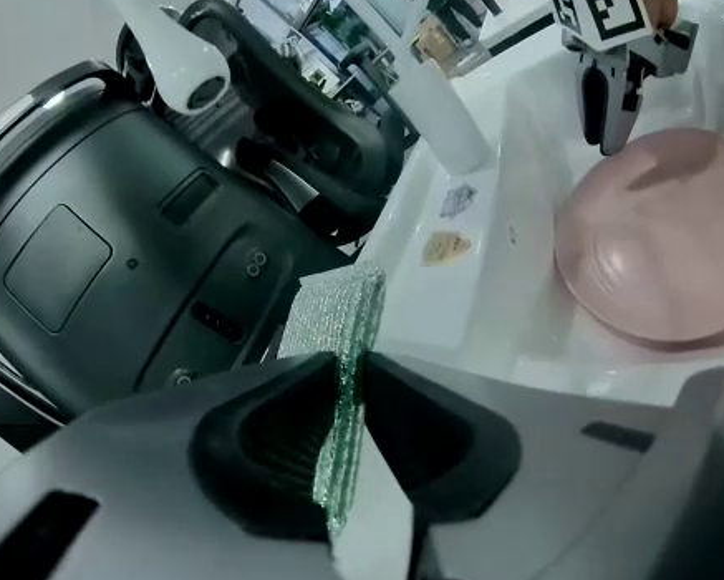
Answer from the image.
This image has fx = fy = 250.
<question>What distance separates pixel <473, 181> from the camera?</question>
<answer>21.4 cm.</answer>
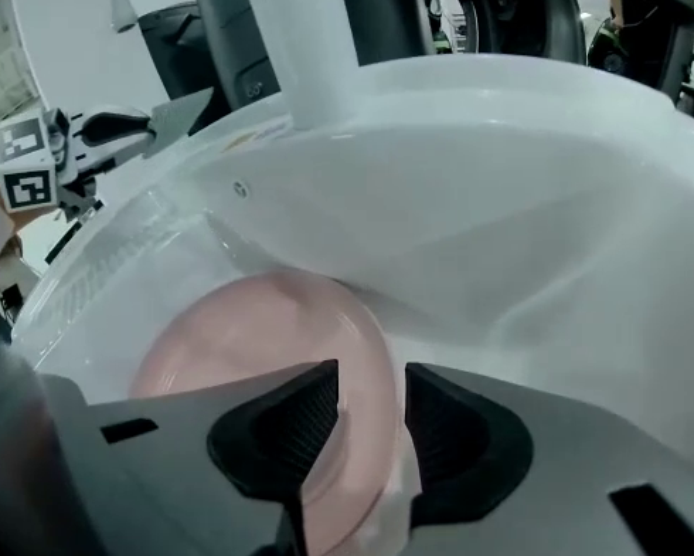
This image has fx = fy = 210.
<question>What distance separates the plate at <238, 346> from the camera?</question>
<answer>20.7 cm.</answer>
